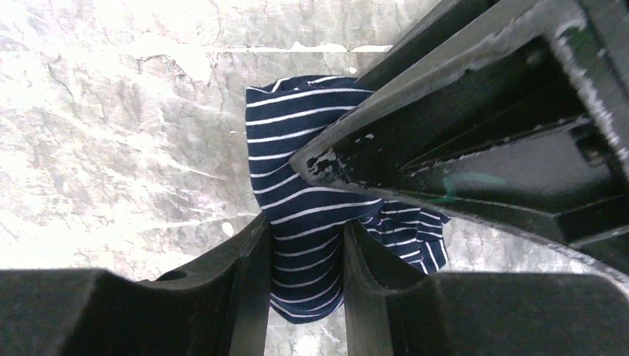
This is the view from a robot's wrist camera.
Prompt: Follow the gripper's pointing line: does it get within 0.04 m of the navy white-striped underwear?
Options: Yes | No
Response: No

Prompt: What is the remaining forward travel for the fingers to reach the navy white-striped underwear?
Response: 0.006 m

